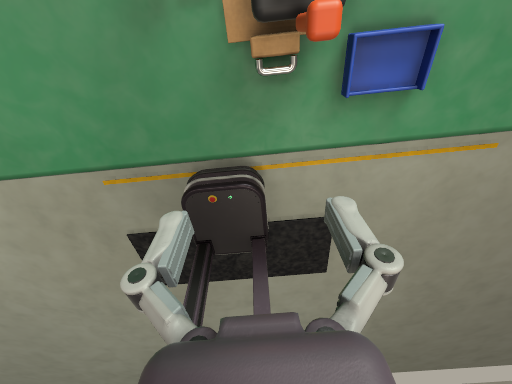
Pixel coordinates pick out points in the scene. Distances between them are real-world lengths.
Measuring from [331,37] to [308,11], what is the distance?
0.029 meters

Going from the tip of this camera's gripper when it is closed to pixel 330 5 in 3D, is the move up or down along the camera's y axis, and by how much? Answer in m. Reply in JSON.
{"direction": "up", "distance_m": 0.166}

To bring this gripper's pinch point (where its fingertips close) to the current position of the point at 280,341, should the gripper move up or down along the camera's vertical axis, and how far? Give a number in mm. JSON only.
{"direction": "down", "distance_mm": 23}

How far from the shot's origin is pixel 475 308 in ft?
8.618

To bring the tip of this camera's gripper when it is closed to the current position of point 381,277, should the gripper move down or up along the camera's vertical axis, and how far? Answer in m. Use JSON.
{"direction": "down", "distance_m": 0.018}

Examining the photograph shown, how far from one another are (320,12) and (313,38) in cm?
1.9

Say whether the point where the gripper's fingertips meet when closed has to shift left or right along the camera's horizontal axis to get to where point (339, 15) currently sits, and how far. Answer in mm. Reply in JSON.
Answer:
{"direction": "right", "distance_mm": 70}

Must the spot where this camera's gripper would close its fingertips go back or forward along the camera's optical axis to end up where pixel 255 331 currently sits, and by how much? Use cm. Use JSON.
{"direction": "back", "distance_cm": 6.2}

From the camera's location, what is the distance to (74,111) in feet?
1.336

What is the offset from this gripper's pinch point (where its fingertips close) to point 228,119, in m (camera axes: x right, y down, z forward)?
(-0.052, -0.147, 0.304)

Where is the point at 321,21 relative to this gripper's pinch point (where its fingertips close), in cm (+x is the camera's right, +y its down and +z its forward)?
(5.5, -15.7, 7.4)

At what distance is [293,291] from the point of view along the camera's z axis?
2.311 metres

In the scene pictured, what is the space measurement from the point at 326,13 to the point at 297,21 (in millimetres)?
91

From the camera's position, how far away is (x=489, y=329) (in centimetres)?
296.7

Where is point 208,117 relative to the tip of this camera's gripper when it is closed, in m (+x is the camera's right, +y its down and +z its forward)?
(-0.088, -0.149, 0.300)

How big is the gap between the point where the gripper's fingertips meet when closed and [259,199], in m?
1.148

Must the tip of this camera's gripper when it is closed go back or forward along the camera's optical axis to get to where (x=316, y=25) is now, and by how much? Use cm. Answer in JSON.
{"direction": "forward", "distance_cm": 7.6}

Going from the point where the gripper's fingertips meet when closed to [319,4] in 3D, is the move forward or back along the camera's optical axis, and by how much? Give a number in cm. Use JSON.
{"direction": "forward", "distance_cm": 6.9}

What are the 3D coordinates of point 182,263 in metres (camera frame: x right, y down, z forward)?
(-0.033, 0.033, 0.103)

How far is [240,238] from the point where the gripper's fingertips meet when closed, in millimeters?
1360
